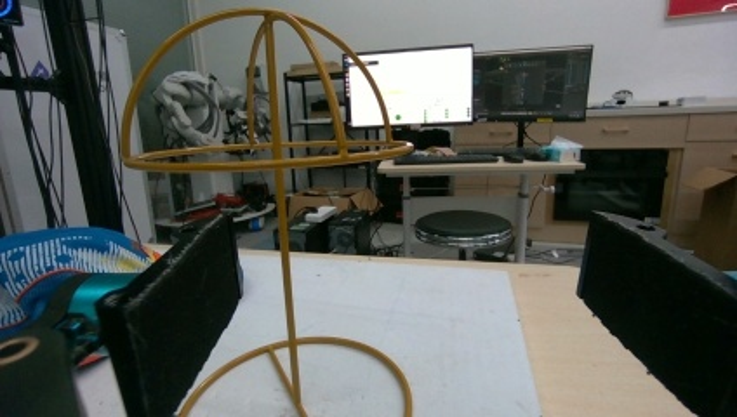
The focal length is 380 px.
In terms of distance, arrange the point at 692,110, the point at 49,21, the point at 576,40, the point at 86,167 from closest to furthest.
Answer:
the point at 49,21 → the point at 86,167 → the point at 692,110 → the point at 576,40

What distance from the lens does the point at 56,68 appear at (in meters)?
1.250

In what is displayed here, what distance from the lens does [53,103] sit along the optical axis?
1.398 metres

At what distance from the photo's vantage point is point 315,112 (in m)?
3.293

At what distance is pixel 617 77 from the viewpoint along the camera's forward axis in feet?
8.671

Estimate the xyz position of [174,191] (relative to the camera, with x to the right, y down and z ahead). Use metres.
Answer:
(-1.590, -0.130, 3.091)

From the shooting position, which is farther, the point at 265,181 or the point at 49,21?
the point at 265,181

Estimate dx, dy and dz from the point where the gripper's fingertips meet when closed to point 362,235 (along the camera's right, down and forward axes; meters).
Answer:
(-0.040, 0.138, 1.864)

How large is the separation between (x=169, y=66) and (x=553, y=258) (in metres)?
3.101

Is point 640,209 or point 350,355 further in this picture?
point 640,209

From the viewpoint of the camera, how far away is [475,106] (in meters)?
1.805

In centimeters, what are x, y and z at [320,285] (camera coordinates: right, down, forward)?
(-5.8, 9.5, 45.8)

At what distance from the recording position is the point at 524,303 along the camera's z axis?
0.429 m

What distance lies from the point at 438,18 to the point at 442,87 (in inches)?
59.25

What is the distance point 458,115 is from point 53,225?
160.7cm

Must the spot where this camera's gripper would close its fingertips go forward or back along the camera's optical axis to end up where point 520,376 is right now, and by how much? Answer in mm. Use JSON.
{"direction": "forward", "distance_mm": 173}

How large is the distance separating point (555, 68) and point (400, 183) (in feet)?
4.926

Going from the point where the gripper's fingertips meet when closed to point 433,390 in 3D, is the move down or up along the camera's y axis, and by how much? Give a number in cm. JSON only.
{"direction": "down", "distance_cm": 12.6}

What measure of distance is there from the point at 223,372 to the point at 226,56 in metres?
3.640

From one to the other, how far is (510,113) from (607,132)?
0.906m

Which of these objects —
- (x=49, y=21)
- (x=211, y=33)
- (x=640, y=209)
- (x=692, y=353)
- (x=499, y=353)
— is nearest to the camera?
(x=692, y=353)

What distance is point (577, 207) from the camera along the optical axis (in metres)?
2.417

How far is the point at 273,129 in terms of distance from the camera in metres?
0.219

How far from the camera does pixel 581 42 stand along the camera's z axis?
266.9 cm

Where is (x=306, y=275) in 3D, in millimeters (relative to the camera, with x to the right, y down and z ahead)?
(-79, 87, 487)

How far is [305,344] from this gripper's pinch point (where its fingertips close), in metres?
0.261

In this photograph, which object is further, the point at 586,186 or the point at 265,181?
the point at 265,181
